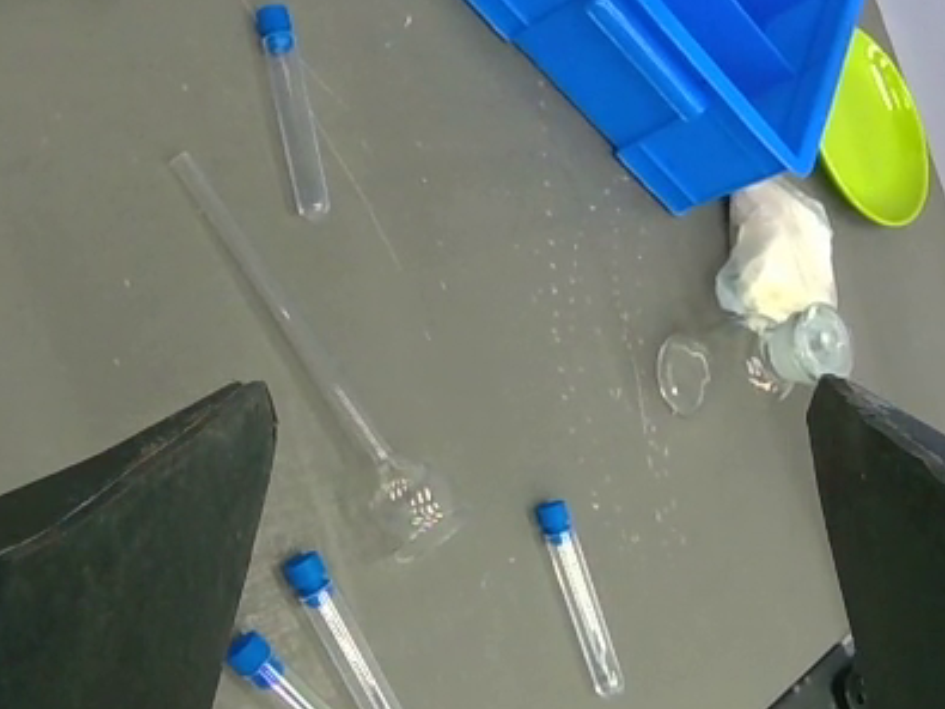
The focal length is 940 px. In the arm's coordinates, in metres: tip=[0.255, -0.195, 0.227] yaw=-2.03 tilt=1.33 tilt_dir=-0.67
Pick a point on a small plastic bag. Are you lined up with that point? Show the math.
Small plastic bag: at (776, 271)
Going straight down, the gripper lands at: (133, 533)
Error right in the picture ≈ 0.320 m
Error up in the picture ≈ 0.166 m
Picture right, in the arm's axes = (cos(yaw), sin(yaw)) = (cos(-2.03), sin(-2.03)) = (-0.443, -0.896)
Picture up, in the arm's axes = (-sin(yaw), cos(yaw)) = (0.896, -0.443)
Move = error right × picture right + error up × picture up = 0.320 × (-0.443, -0.896) + 0.166 × (0.896, -0.443) = (0.007, -0.360) m
Target = tip + move = (0.255, -0.195) + (0.007, -0.360) = (0.262, -0.555) m
Distance to move = √(0.007² + (-0.360)²) = 0.360 m
Lined up (within 0.02 m)? 0.360 ≥ 0.02, so no
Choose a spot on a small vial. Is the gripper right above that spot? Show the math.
Small vial: at (553, 516)
Going straight down, the gripper lands at: (133, 533)
Error right in the picture ≈ 0.172 m
Error up in the picture ≈ 0.020 m
Picture right, in the arm's axes = (cos(yaw), sin(yaw)) = (cos(-2.03), sin(-2.03)) = (-0.443, -0.896)
Picture up, in the arm's axes = (-sin(yaw), cos(yaw)) = (0.896, -0.443)
Move = error right × picture right + error up × picture up = 0.172 × (-0.443, -0.896) + 0.020 × (0.896, -0.443) = (-0.058, -0.163) m
Target = tip + move = (0.255, -0.195) + (-0.058, -0.163) = (0.197, -0.358) m
Distance to move = √((-0.058)² + (-0.163)²) = 0.173 m
Lined up (within 0.02 m)? 0.173 ≥ 0.02, so no
